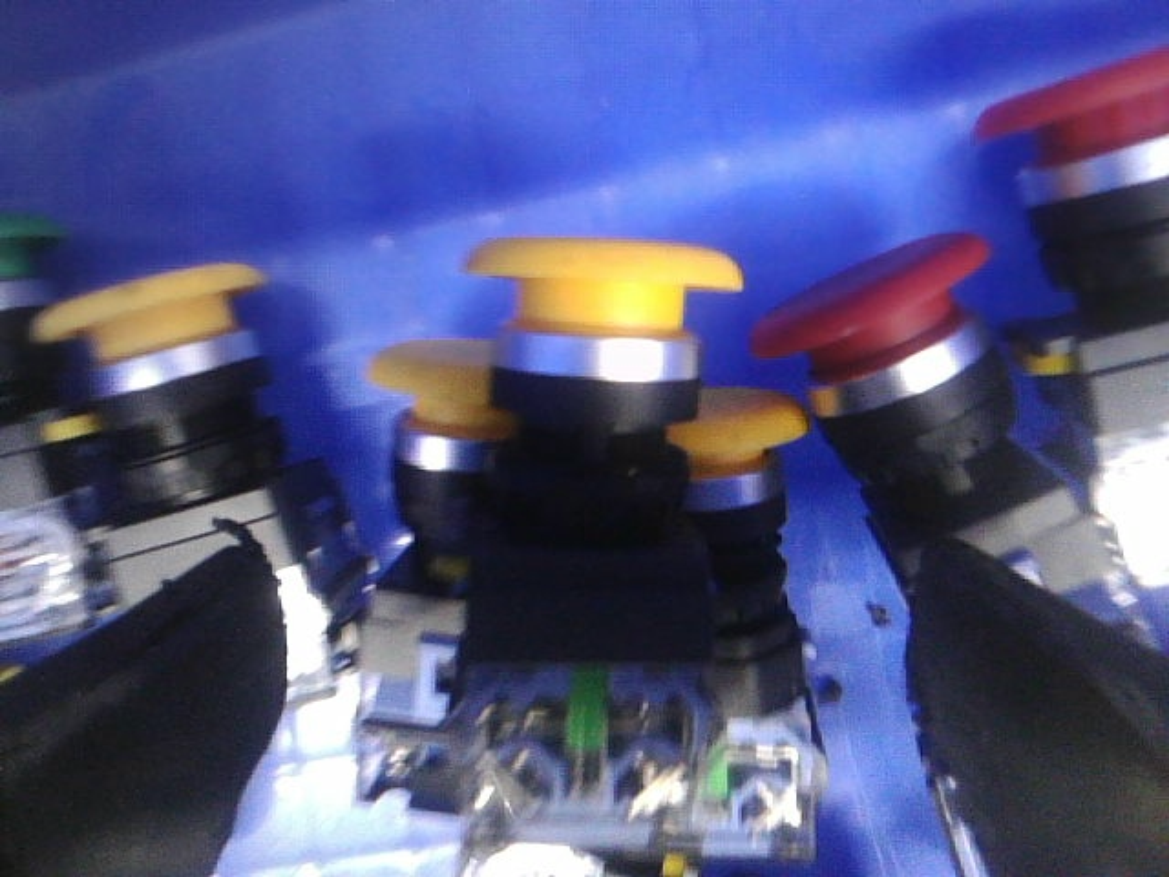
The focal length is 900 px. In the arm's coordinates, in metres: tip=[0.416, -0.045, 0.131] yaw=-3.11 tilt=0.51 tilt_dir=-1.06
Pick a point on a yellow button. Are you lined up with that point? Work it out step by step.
Yellow button: pixel (444, 373)
Spot straight below the gripper: (583, 657)
Gap right in the image ≈ -0.026 m
Gap up in the image ≈ 0.038 m
Image right, in the arm's axes = (cos(yaw), sin(yaw)) = (cos(-3.11), sin(-3.11)) = (-1.000, -0.032)
Image up, in the arm's axes = (-sin(yaw), cos(yaw)) = (0.032, -1.000)
Move = gap right × image right + gap up × image up = -0.026 × (-1.000, -0.032) + 0.038 × (0.032, -1.000) = (0.027, -0.037) m
New position = tip + move = (0.416, -0.045) + (0.027, -0.037) = (0.443, -0.082) m
Distance to move = √(0.027² + (-0.037)²) = 0.046 m
Lined up (within 0.02 m)? 0.046 ≥ 0.02, so no
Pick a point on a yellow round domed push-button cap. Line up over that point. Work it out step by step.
Yellow round domed push-button cap: pixel (581, 284)
Spot straight below the gripper: (583, 657)
Gap right in the image ≈ 0.000 m
Gap up in the image ≈ 0.046 m
Image right, in the arm's axes = (cos(yaw), sin(yaw)) = (cos(-3.11), sin(-3.11)) = (-1.000, -0.032)
Image up, in the arm's axes = (-sin(yaw), cos(yaw)) = (0.032, -1.000)
Move = gap right × image right + gap up × image up = 0.000 × (-1.000, -0.032) + 0.046 × (0.032, -1.000) = (0.001, -0.046) m
New position = tip + move = (0.416, -0.045) + (0.001, -0.046) = (0.417, -0.091) m
Distance to move = √(0.001² + (-0.046)²) = 0.046 m
Lined up already (within 0.02 m)? 0.046 ≥ 0.02, so no
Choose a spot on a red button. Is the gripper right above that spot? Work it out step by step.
Red button: pixel (866, 318)
Spot straight below the gripper: (583, 657)
Gap right in the image ≈ 0.035 m
Gap up in the image ≈ 0.047 m
Image right, in the arm's axes = (cos(yaw), sin(yaw)) = (cos(-3.11), sin(-3.11)) = (-1.000, -0.032)
Image up, in the arm's axes = (-sin(yaw), cos(yaw)) = (0.032, -1.000)
Move = gap right × image right + gap up × image up = 0.035 × (-1.000, -0.032) + 0.047 × (0.032, -1.000) = (-0.033, -0.048) m
New position = tip + move = (0.416, -0.045) + (-0.033, -0.048) = (0.383, -0.093) m
Distance to move = √((-0.033)² + (-0.048)²) = 0.058 m
Lined up (within 0.02 m)? 0.058 ≥ 0.02, so no
